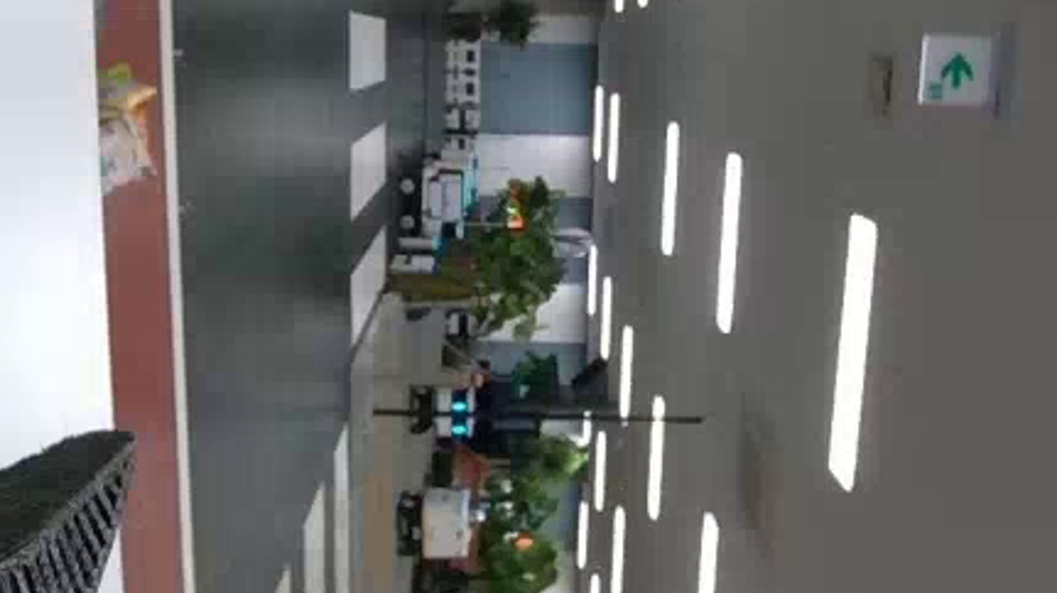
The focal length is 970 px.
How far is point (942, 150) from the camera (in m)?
3.576
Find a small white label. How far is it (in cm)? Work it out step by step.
Position in the image: (960, 62)
Edges: (920, 71), (994, 71)
Size in pixels = 994 - 920 = 74 px
True size ≈ 23.6 cm
Distance = focal length × true size / size in pixels = 970 × 23.6 / 74 = 309.4 cm
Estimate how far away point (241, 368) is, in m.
4.049
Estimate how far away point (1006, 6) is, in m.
3.130
